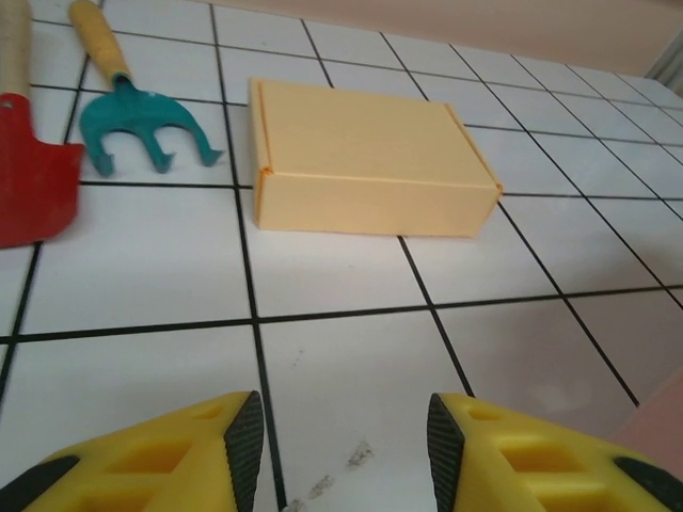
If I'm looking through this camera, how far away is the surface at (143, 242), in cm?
Looks like 22.1cm.
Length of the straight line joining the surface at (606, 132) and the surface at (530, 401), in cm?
About 40.2cm.
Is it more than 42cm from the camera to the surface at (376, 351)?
Nope
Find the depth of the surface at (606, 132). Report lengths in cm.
It's about 48.0cm away.
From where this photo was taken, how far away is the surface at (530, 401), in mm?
Approximately 215mm.
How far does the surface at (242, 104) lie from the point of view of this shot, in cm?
Roughly 33.4cm.
